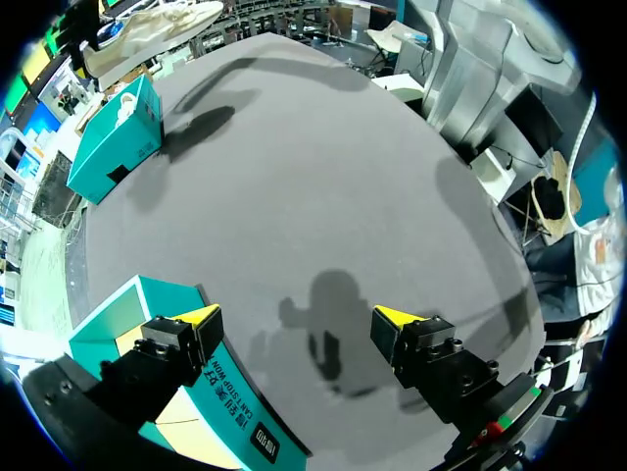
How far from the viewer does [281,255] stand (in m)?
0.319

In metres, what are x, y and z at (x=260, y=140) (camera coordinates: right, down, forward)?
(-0.097, -0.196, 0.395)

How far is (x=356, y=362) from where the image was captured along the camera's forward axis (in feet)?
0.864

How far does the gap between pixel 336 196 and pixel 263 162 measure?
15.6 cm

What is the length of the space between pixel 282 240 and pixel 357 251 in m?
0.118

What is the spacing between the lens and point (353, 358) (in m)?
0.266

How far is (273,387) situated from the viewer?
0.254m

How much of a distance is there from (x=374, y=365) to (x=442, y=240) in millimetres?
240

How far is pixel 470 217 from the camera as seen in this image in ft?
1.061

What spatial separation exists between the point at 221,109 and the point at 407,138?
1.527ft

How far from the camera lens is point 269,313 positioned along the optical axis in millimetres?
292

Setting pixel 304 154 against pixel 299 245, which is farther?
pixel 304 154

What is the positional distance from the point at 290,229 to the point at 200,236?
16.3 cm

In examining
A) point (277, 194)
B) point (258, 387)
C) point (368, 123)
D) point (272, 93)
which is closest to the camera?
point (258, 387)

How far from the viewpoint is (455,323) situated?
26.8 centimetres

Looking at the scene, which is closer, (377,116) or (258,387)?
(258,387)

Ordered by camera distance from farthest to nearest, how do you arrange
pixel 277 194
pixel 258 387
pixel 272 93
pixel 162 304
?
1. pixel 272 93
2. pixel 277 194
3. pixel 258 387
4. pixel 162 304

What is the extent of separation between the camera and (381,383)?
24.9 centimetres

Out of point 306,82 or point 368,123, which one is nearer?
point 368,123

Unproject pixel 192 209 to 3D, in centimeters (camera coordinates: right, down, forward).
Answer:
(-21.8, -4.8, 35.3)

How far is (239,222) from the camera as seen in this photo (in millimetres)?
339

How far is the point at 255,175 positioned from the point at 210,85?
1.502ft

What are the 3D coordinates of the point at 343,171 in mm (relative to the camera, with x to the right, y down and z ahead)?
(67, -116, 362)
